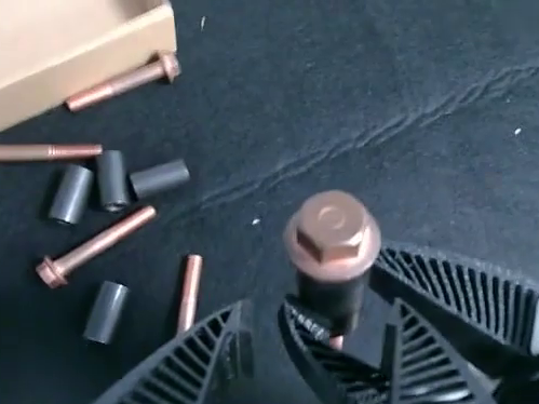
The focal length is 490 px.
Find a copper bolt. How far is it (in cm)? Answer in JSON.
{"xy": [166, 68], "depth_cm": 30.7}
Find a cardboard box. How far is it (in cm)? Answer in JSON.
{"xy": [22, 53], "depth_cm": 29.4}
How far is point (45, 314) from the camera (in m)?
0.285
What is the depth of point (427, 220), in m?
0.333
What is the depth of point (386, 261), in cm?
17.2
